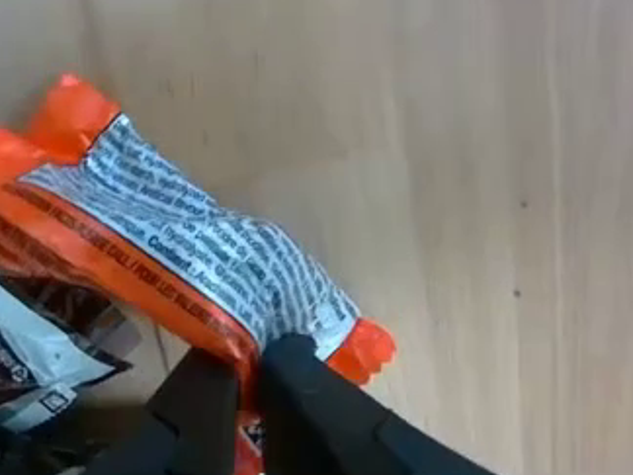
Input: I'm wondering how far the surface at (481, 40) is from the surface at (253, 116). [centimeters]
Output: 3.9
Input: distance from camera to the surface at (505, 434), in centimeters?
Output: 13.3
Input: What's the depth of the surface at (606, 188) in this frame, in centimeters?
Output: 12.1
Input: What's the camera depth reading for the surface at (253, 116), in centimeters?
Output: 10.8
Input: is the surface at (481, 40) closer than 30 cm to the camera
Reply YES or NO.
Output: YES
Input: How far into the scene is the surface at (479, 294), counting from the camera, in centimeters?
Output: 12.4
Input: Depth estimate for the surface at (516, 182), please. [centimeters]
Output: 11.8
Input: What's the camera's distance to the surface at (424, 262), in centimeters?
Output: 12.0
